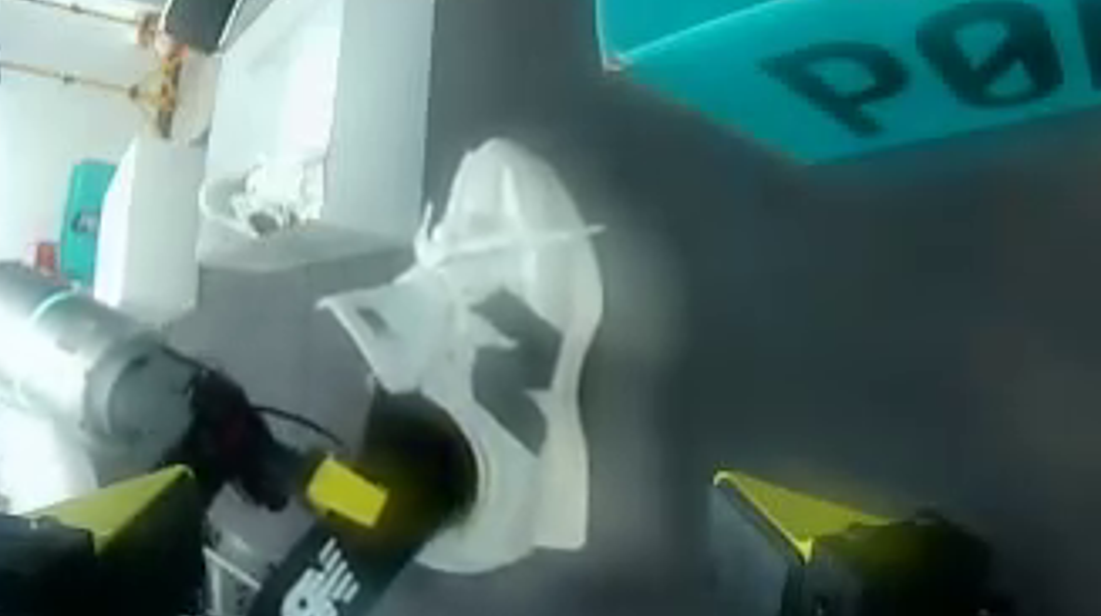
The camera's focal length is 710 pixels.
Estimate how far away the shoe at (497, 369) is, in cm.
46.9
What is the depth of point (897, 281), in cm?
29.3
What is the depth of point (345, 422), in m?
0.696
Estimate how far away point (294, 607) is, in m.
0.327
